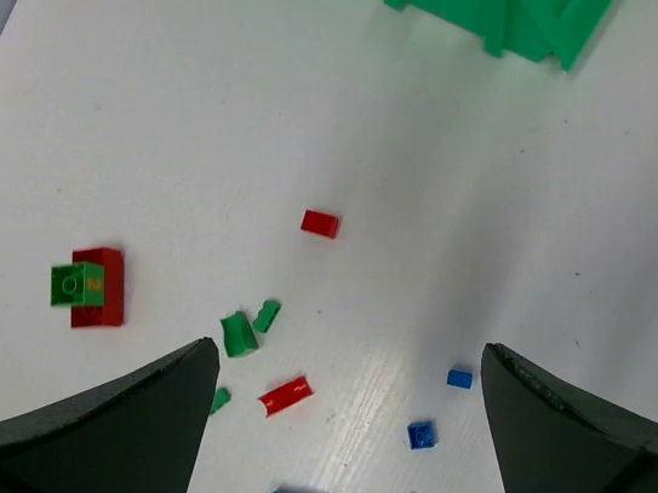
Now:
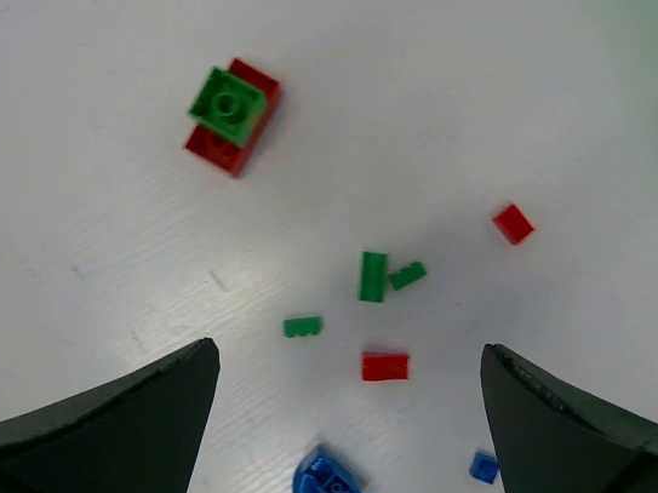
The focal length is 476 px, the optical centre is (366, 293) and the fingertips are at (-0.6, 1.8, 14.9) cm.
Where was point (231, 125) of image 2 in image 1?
[80, 294]
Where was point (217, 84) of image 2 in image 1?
[60, 276]
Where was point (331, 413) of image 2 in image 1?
[272, 457]
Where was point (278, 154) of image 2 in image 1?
[140, 292]
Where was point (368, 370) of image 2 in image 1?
[277, 403]
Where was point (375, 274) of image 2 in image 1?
[239, 330]
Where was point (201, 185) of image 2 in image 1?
[99, 342]
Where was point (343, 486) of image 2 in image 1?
out of view
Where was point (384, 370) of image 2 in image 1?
[289, 397]
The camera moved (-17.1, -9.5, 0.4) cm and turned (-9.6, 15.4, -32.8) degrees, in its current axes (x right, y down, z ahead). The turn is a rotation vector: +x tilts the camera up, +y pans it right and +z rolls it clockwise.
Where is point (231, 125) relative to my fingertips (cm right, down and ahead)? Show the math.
Match in image 1: (80, 294)
Lens distortion: small
Corrected for the turn = (80, 294) rotated by (9.6, -15.4, 32.8) degrees = (-58, -36)
Parallax in x = -58 - 231 = -289 px
Pixels from centre = -58 - 366 = -424 px
Depth = (focal length * move right - pixels from centre * move ahead) / parallax = (476 * (-17.1) - (-424) * 0.4) / (-289) = (-8139.6 - (-169.6)) / (-289) = -7970 / (-289) = 27.6 cm
Right of the camera ~ -7.9 cm
Down from the camera ~ -9.9 cm
From the fingertips = (right, down, depth) - fingertips = (-7.9, -9.9, 27.6) - (-0.6, 1.8, 14.9) = (-7.3, -11.7, 12.7) cm
Would the fingertips close on that exact spot? no
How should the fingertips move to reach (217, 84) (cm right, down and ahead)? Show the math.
Match in image 1: (60, 276)
Lens distortion: small
Corrected for the turn = (60, 276) rotated by (9.6, -15.4, 32.8) degrees = (-75, -76)
Parallax in x = -75 - 217 = -292 px
Pixels from centre = -75 - 366 = -441 px
Depth = (focal length * move right - pixels from centre * move ahead) / parallax = (476 * (-17.1) - (-441) * 0.4) / (-292) = (-8139.6 - (-176.4)) / (-292) = -7963.2 / (-292) = 27.3 cm
Right of the camera ~ -8.6 cm
Down from the camera ~ -12.2 cm
From the fingertips = (right, down, depth) - fingertips = (-8.6, -12.2, 27.3) - (-0.6, 1.8, 14.9) = (-8.0, -14.0, 12.4) cm
Would the fingertips close on that exact spot? no
